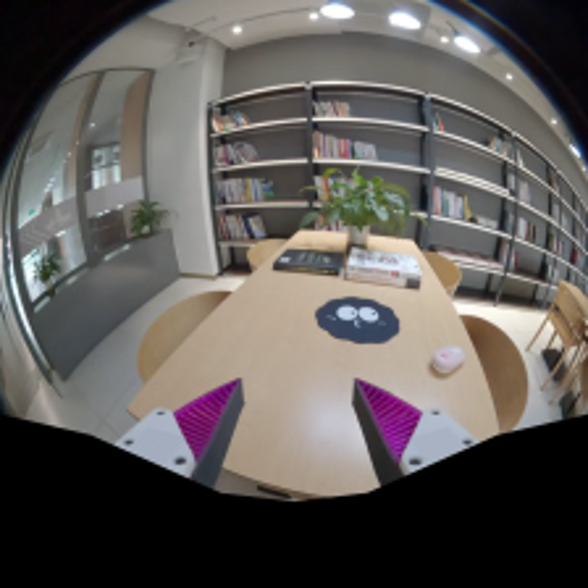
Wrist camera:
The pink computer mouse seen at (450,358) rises 3 centimetres from the table.
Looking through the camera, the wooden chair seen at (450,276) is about 95 centimetres away.
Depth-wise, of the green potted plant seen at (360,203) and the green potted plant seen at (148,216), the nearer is the green potted plant seen at (360,203).
